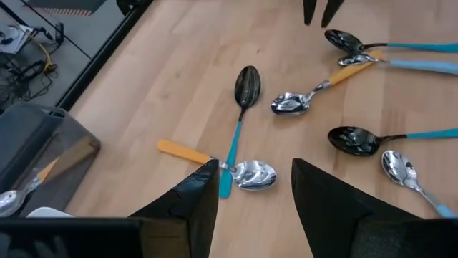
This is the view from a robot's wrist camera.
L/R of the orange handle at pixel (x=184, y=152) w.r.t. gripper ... left
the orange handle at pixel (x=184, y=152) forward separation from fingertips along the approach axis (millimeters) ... 207
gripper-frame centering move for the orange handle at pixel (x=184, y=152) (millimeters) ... left: 77, down: 87
